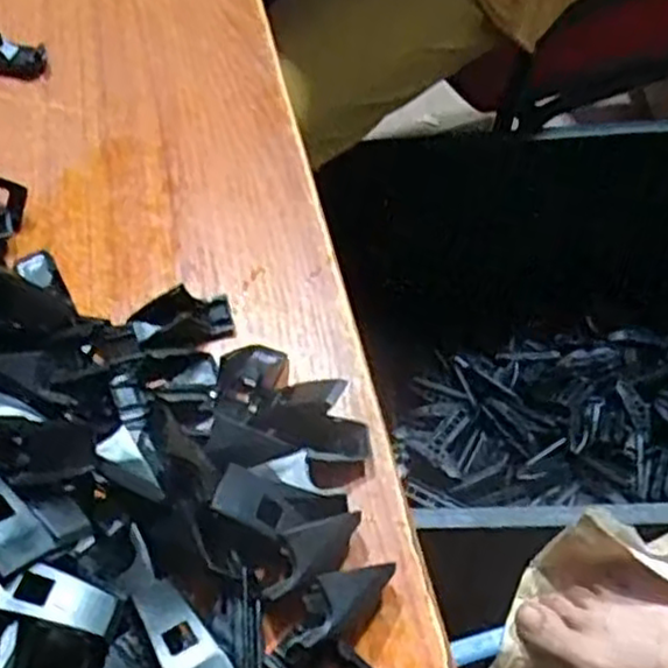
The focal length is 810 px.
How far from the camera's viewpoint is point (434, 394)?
0.876 m

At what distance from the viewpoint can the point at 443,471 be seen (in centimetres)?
79.9

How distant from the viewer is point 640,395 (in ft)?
2.892

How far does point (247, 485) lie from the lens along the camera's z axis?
24.9 cm

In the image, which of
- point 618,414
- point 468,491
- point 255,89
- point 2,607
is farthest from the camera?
point 618,414

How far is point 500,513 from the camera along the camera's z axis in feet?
1.864

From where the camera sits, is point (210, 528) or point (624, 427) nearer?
point (210, 528)

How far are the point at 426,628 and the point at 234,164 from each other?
0.742 ft

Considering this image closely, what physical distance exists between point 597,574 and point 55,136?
43.1cm

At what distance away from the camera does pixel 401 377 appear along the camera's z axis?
88.7 centimetres

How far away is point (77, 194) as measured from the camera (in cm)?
37.3

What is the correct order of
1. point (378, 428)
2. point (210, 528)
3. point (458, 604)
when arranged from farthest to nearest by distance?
1. point (458, 604)
2. point (378, 428)
3. point (210, 528)

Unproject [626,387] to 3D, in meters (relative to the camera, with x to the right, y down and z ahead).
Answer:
(0.313, 0.059, 0.886)

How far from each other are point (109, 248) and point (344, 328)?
113mm

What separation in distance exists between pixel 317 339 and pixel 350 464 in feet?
0.191

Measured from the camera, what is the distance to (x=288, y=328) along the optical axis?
322 millimetres

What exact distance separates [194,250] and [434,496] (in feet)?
1.643

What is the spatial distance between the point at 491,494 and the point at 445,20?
42.8 centimetres

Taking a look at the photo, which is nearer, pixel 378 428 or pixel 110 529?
pixel 110 529

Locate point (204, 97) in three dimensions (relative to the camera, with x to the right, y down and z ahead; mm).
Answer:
(-65, -118, 409)

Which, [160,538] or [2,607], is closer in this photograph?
[2,607]

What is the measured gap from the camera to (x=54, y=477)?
0.238 meters

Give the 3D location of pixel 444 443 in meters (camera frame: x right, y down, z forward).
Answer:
(0.112, 0.112, 0.824)
